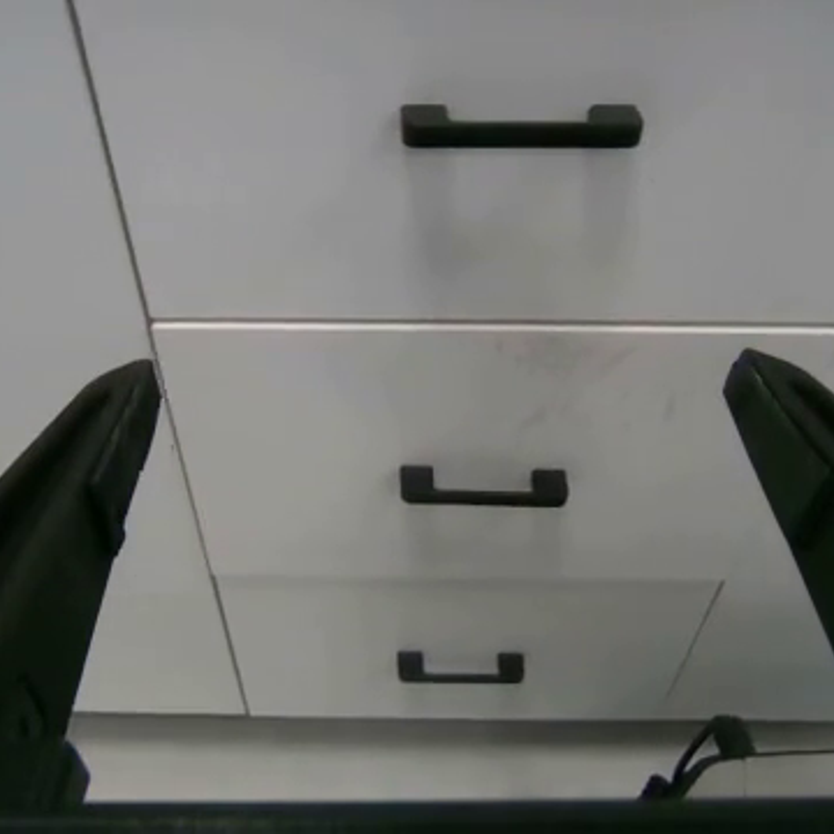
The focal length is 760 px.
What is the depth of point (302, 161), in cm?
34.6
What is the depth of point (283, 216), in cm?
36.3
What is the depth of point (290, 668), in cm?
62.3
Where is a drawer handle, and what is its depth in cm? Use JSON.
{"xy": [610, 128], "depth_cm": 32.1}
